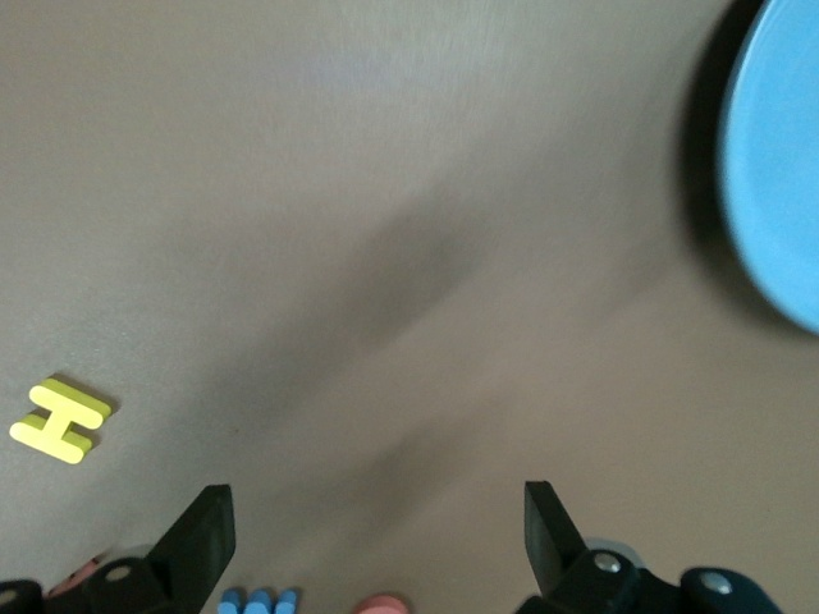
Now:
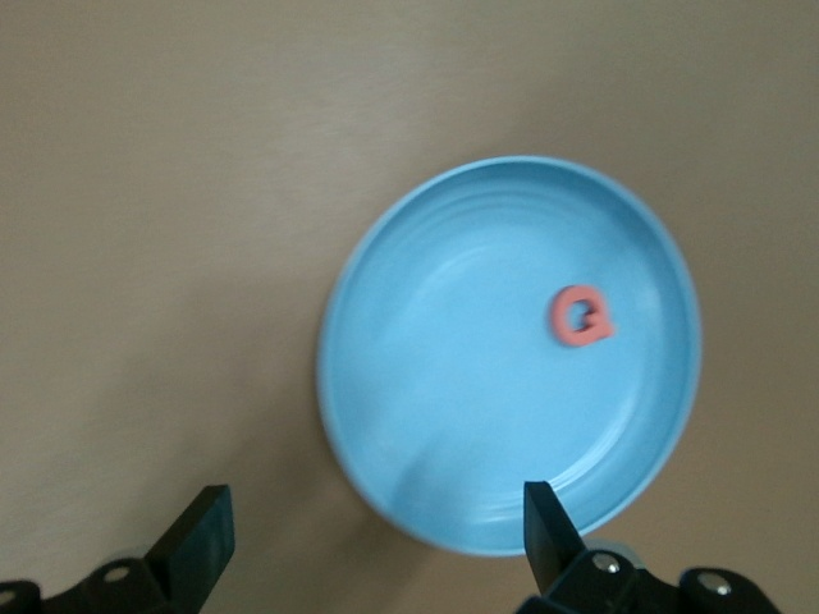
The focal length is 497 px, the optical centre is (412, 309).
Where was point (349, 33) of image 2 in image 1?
out of view
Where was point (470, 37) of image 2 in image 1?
out of view
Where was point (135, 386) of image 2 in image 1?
[505, 60]
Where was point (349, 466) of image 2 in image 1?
[730, 190]
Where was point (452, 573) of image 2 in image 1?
[745, 356]
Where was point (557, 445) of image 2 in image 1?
out of view
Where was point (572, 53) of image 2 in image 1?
out of view
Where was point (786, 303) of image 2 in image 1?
out of view
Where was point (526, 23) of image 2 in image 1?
out of view
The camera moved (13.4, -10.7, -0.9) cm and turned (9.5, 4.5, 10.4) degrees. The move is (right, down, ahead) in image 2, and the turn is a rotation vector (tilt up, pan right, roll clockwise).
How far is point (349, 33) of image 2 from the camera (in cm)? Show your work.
Match in image 1: out of view, so can't triangulate
Depth by eye ≈ 23.6 cm
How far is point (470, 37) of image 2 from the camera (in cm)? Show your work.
Match in image 1: out of view, so can't triangulate
Depth by eye ≈ 24.8 cm
